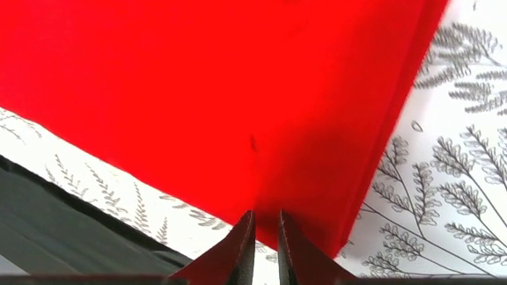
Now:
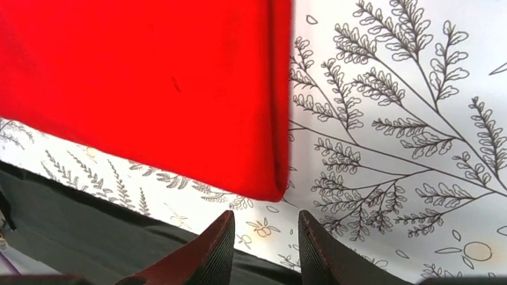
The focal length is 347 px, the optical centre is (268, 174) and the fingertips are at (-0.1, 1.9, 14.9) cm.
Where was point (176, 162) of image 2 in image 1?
[230, 212]
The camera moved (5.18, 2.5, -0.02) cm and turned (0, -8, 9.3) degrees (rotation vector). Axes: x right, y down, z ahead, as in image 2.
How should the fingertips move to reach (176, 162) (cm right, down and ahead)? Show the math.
Same point in image 1: (230, 212)
Lens distortion: small
Without the rotation = (230, 212) rotated by (0, 8, -9.3) degrees = (285, 214)
Disparity in x = 285 - 176 = 109 px
Pixels from centre = 285 - 268 = 17 px
Depth = (focal length * move right - pixels from centre * move ahead) / disparity = (347 * 5.18 - 17 * (-0.02)) / 109 = (1797.46 - (-0.34)) / 109 = 1797.8 / 109 = 16.5 cm
Right of the camera = (x - centre x) * depth / focal length = (176 - 268) * 16.5 / 347 = -4.4 cm
Down from the camera = (y - centre y) * depth / focal length = (162 - 174) * 16.5 / 347 = -0.6 cm
Offset = (right, down, depth) - fingertips = (-4.4, -0.6, 16.5) - (-0.1, 1.9, 14.9) = (-4.3, -2.5, 1.6) cm
Between the fingers? no
